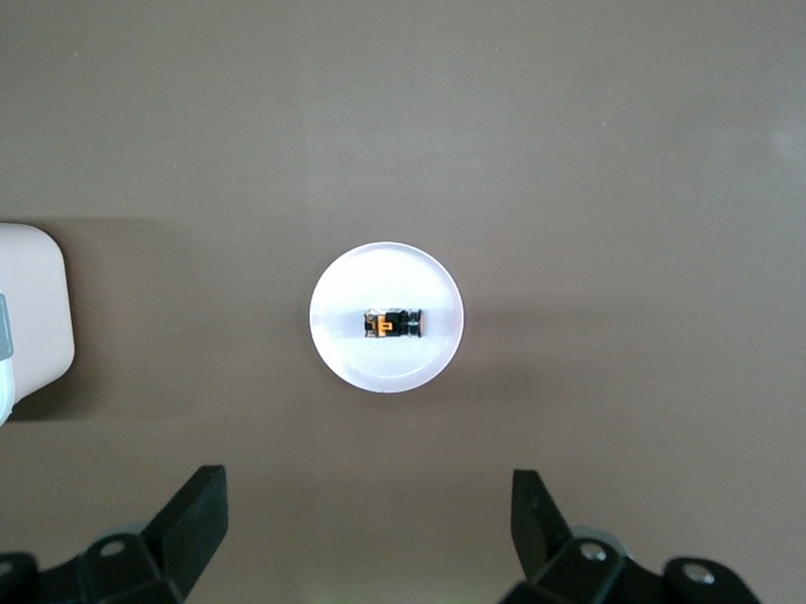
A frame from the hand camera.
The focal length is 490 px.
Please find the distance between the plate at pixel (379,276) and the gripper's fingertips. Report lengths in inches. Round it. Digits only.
17

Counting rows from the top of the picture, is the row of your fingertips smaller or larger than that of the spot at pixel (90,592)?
smaller

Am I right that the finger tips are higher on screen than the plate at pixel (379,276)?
no

